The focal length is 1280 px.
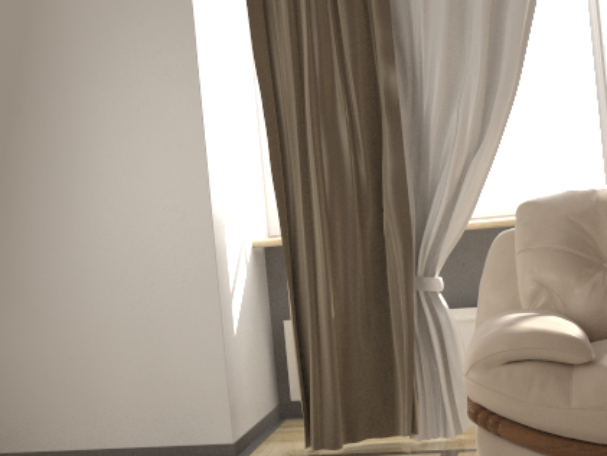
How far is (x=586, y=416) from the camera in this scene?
11.2 feet

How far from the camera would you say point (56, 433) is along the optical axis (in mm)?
4976

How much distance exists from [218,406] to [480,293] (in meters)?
1.19

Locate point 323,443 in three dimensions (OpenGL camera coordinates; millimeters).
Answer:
(72, -811, -4873)

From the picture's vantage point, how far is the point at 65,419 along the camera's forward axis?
4967mm

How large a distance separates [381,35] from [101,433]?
1864 millimetres

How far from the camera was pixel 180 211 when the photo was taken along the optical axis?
15.9 ft

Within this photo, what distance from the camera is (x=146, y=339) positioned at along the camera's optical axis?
4901 millimetres

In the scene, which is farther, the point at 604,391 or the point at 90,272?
the point at 90,272

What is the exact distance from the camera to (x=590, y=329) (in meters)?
3.95

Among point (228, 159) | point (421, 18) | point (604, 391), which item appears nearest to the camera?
point (604, 391)

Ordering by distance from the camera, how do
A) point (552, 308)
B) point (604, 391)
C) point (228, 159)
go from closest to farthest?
point (604, 391), point (552, 308), point (228, 159)

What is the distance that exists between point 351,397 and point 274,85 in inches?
48.2

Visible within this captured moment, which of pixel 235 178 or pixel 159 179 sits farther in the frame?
pixel 235 178

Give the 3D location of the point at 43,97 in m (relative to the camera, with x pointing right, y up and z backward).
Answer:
(-1.02, 0.51, -4.94)

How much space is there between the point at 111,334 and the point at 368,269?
3.34 ft

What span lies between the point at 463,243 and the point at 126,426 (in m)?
1.67

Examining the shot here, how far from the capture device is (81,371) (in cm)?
495

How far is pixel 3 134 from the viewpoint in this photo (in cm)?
498

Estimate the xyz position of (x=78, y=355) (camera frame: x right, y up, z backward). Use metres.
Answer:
(-0.88, -0.50, -4.95)

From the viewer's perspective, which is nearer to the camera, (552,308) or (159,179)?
(552,308)

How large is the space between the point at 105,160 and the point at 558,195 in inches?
67.9

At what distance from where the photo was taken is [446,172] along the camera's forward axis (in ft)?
16.0
